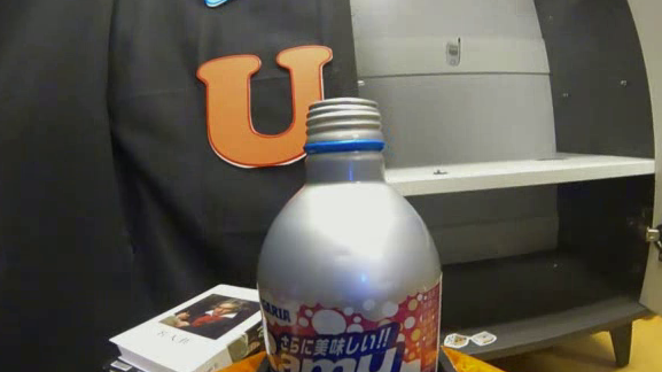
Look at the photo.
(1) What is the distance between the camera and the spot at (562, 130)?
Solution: About 532 mm
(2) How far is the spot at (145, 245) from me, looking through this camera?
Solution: About 810 mm
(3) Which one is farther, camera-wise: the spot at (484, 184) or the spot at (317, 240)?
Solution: The spot at (484, 184)
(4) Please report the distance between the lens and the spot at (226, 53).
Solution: About 777 mm
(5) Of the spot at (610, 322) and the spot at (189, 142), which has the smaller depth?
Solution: The spot at (610, 322)
